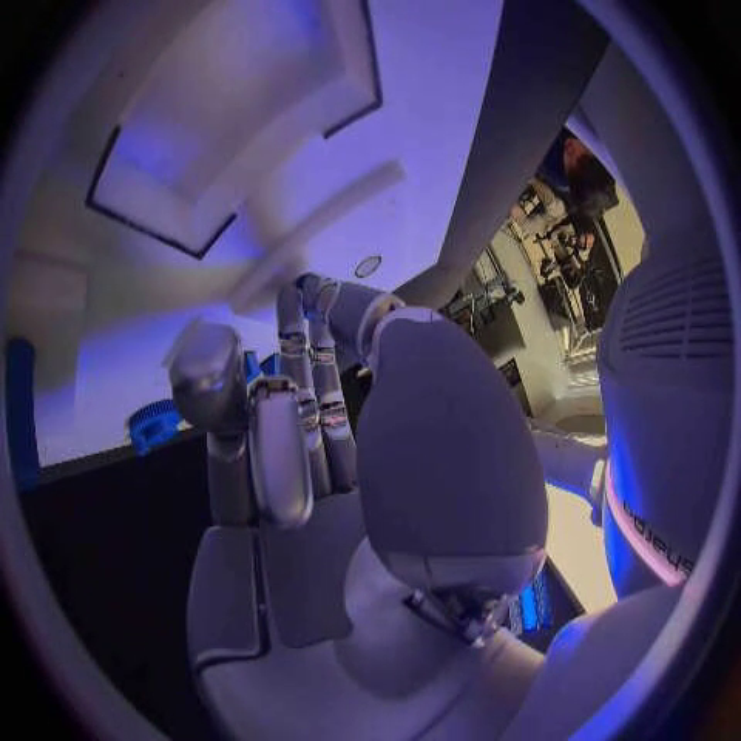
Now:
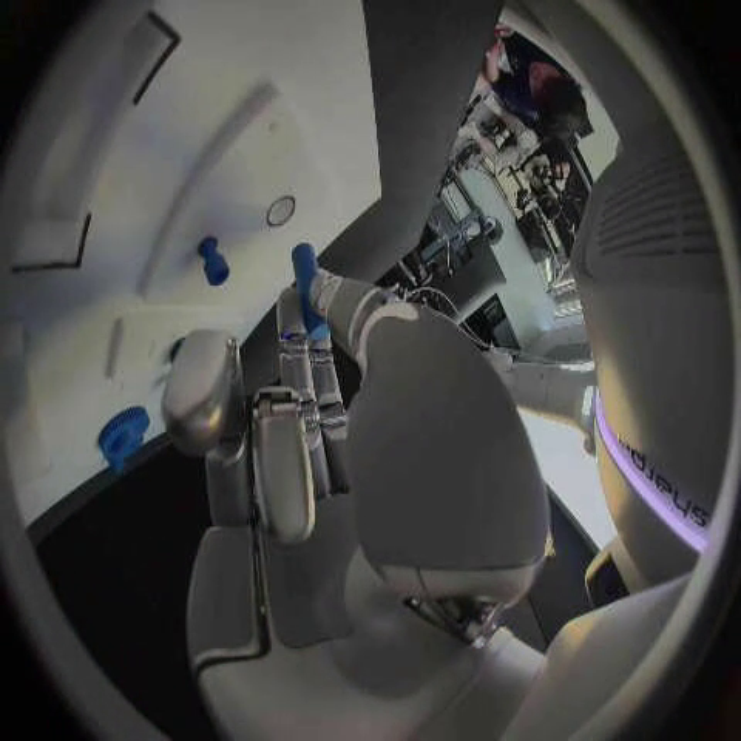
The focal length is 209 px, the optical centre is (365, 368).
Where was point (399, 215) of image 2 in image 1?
[443, 279]
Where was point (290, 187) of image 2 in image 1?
[379, 248]
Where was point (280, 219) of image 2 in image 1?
[364, 273]
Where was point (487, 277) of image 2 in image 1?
[506, 340]
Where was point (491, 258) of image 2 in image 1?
[512, 322]
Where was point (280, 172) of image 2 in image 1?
[378, 234]
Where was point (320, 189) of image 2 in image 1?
[398, 253]
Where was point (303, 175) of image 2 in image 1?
[392, 240]
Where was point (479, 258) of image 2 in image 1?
[501, 321]
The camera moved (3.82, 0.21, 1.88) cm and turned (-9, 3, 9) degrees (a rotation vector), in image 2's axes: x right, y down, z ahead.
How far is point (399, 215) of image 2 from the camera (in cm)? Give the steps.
Same point in image 1: (443, 279)
Lens distortion: too large to triangulate
Depth by eye ≈ 28.8 cm
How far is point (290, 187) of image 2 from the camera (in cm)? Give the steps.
Same point in image 1: (379, 248)
Lens distortion: too large to triangulate
Depth by eye ≈ 10.8 cm
